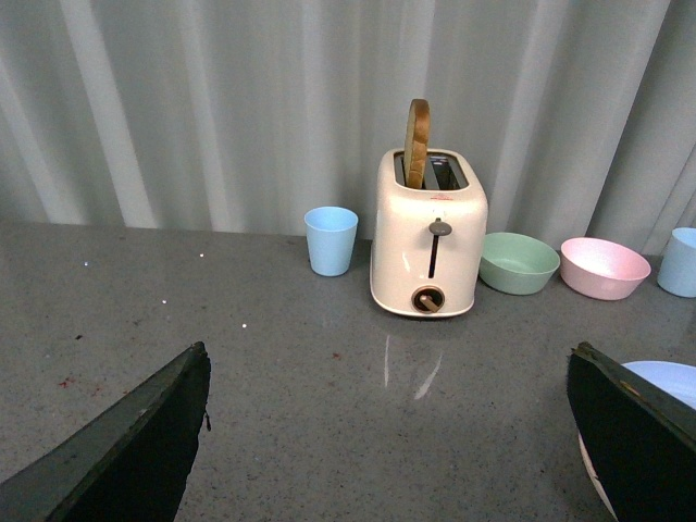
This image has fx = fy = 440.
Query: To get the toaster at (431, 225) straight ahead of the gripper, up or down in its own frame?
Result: Down.
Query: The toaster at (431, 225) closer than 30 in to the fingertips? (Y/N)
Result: Y.
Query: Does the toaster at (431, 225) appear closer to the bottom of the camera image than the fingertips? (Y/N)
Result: N.
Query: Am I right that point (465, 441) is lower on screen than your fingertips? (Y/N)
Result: Y.
